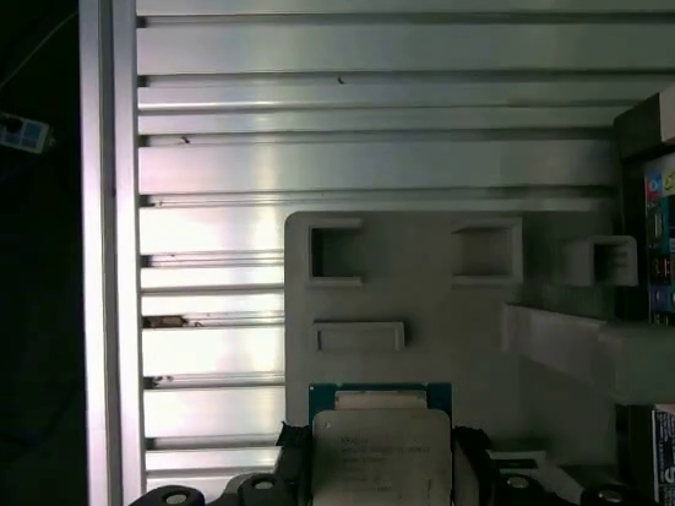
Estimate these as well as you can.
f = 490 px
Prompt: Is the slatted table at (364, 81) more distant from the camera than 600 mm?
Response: No

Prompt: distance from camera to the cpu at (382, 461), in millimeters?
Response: 146 mm

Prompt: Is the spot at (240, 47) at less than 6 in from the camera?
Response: No

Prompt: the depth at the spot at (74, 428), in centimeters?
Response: 112.7 cm

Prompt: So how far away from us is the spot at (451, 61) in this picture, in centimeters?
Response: 32.5 cm

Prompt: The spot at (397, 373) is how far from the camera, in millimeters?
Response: 312 mm

